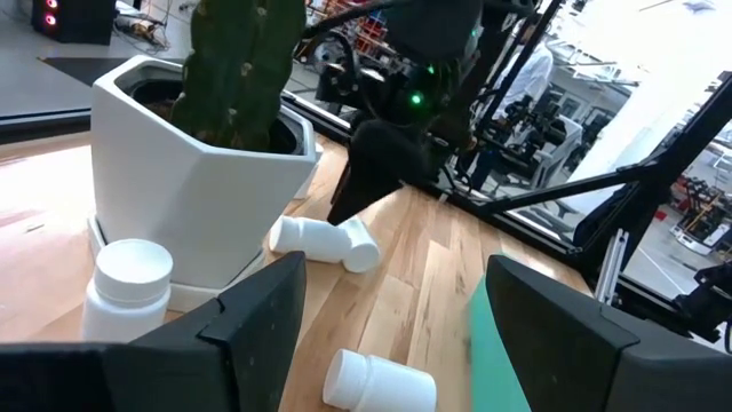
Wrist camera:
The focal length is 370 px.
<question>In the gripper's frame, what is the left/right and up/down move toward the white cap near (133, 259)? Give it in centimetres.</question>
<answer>Left by 13.5 cm and down by 3.6 cm.</answer>
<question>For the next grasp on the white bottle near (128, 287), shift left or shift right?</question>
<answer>Left.</answer>
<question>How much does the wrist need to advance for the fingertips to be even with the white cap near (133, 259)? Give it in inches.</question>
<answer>3.0 in.</answer>
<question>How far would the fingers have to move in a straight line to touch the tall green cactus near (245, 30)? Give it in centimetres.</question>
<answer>16.8 cm.</answer>
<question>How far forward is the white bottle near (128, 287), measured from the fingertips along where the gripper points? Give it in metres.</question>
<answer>0.063 m.</answer>
